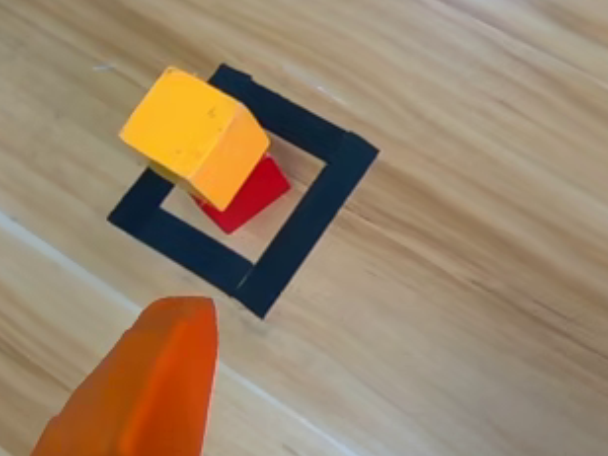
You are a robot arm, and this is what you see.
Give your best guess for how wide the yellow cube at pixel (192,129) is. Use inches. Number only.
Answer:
2.1
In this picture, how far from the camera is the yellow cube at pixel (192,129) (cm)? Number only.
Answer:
31.4
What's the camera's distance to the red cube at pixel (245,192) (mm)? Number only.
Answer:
363
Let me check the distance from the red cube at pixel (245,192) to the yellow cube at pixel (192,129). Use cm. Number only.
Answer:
5.4
